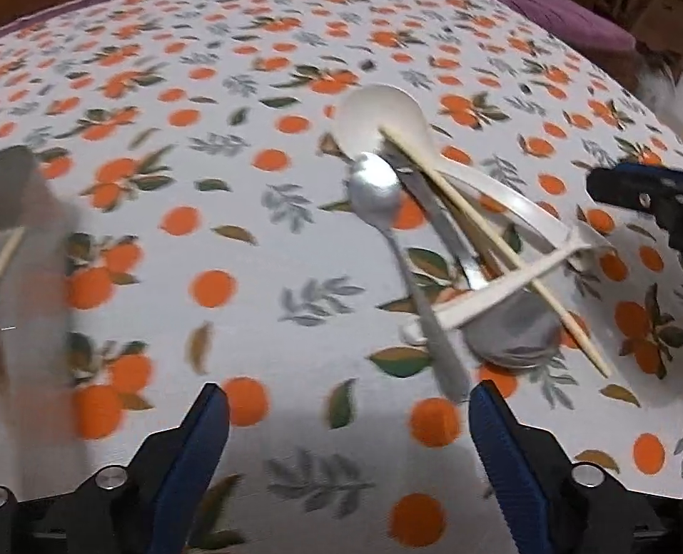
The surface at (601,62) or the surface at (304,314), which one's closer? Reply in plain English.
Out of the surface at (304,314) and the surface at (601,62), closest to the camera is the surface at (304,314).
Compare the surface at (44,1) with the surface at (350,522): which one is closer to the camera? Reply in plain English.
Between the surface at (44,1) and the surface at (350,522), the one more in the foreground is the surface at (350,522).
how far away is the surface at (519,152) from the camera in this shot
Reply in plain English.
The surface at (519,152) lies at roughly 0.282 meters from the camera.
